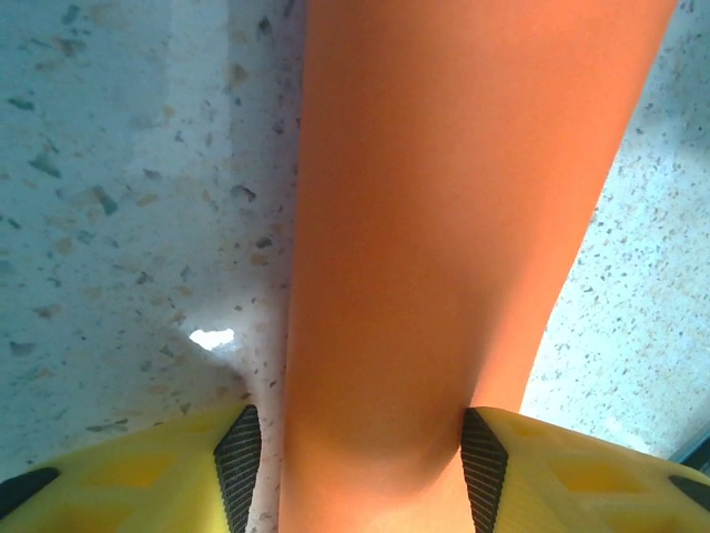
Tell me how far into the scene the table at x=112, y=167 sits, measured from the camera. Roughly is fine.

Approx. 7 centimeters.

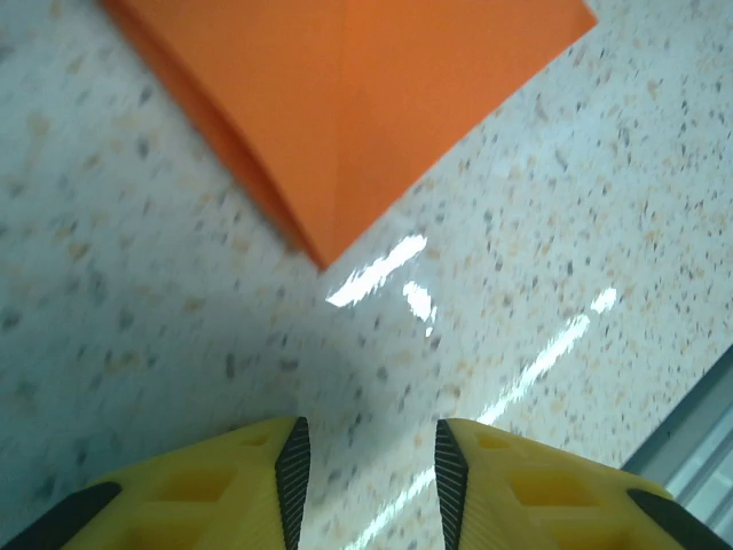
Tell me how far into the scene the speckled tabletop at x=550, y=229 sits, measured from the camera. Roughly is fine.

Approx. 12 centimeters.

